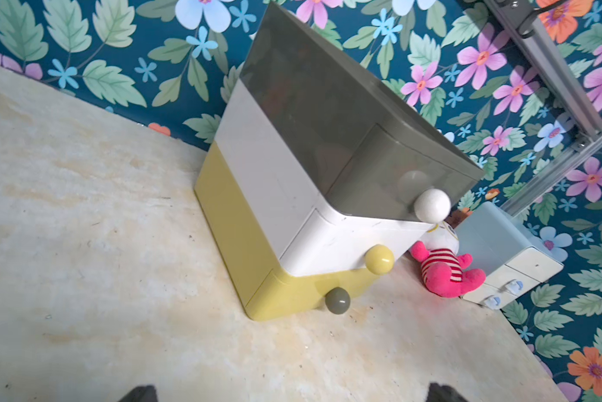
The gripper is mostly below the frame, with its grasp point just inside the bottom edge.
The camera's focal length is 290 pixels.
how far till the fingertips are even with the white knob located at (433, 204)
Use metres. I'd say 0.178 metres.
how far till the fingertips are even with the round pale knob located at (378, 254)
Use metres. I'd say 0.193 metres.
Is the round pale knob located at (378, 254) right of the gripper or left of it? The round pale knob located at (378, 254)? right.
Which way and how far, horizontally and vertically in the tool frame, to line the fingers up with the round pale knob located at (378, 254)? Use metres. Move the gripper 0.083 metres right and 0.061 metres down.
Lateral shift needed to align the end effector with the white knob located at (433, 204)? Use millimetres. Around 120 millimetres right.
